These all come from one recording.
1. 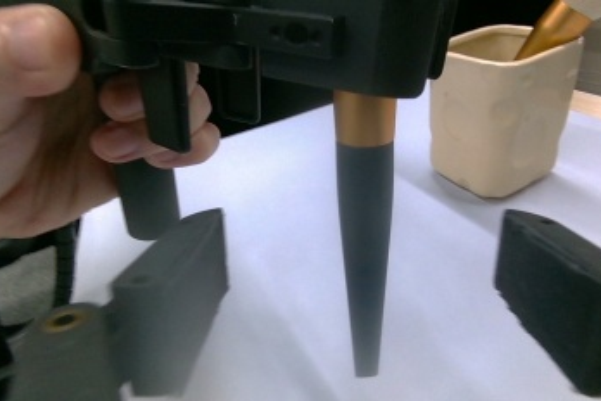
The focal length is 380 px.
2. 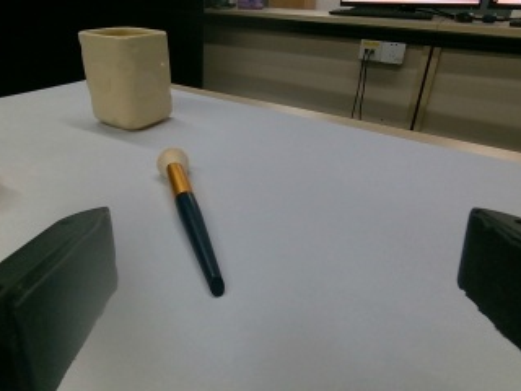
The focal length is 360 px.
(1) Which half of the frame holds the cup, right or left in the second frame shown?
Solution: left
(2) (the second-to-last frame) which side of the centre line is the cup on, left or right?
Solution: right
